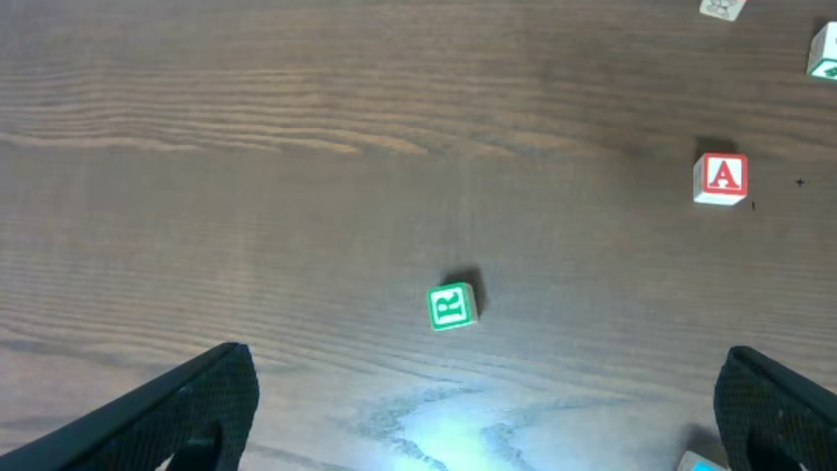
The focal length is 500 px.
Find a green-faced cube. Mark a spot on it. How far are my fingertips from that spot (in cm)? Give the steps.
Where the fingertips would meet: pixel (476, 371), depth ~ 9.5 cm
Green-faced cube: pixel (453, 306), depth ~ 36.3 cm
Ahead = object depth - fingertip depth = 36.3 - 9.5 = 26.8 cm
Right of the fingertips ~ -1.9 cm
Down from the fingertips ~ 4.8 cm
Distance = sqrt(ahead**2 + right**2 + down**2) = sqrt(26.8**2 + (-1.9)**2 + 4.8**2) = 27.3 cm
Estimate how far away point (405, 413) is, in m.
0.381
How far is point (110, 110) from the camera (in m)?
0.490
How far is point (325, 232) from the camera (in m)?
0.424
